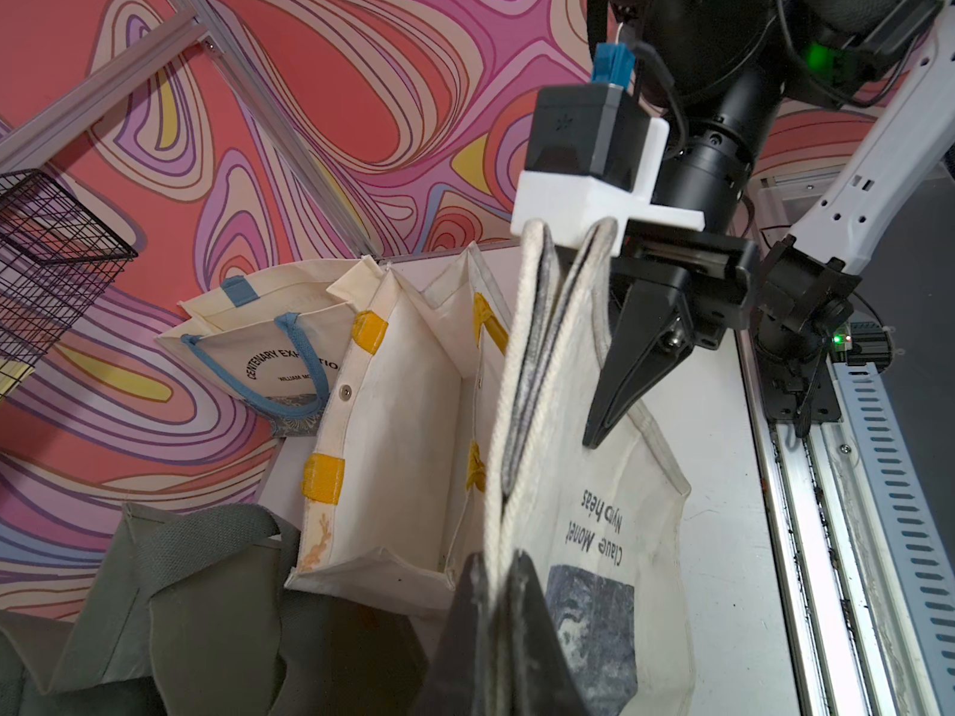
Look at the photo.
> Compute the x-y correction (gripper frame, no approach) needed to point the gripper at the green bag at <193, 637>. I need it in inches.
7.6 in left, 7.2 in down
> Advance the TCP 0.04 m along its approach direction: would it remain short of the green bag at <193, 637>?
Yes
